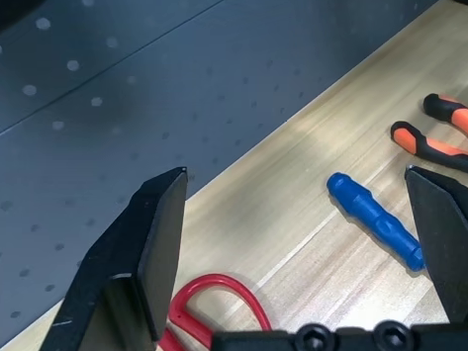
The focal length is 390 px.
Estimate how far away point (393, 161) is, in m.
0.320
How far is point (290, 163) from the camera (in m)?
0.333
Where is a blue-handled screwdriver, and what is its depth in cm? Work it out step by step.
Location: (356, 199)
Opposite edges: (370, 228), (387, 212)
Apparent span = sqrt((387 - 370)^2 + (228 - 212)^2) = 23 px
Actual span ≈ 1.6 cm
Depth = focal length * actual span / apparent span = 390 * 1.6 / 23 = 27.1 cm
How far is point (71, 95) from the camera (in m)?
0.213
